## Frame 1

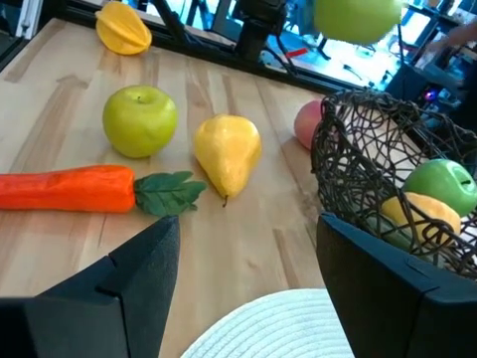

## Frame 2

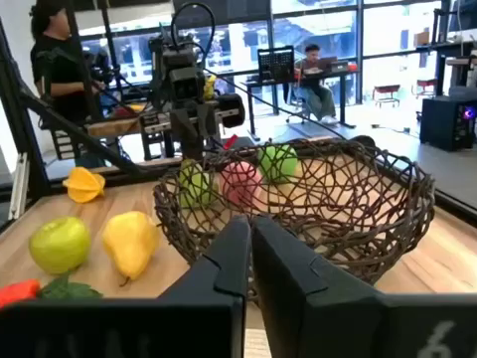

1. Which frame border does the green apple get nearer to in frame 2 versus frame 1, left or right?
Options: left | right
left
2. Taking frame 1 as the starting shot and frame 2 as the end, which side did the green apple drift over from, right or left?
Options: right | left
right
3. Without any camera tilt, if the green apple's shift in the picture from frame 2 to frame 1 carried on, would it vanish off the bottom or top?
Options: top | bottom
top
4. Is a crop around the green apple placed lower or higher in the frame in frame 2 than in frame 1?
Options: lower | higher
lower
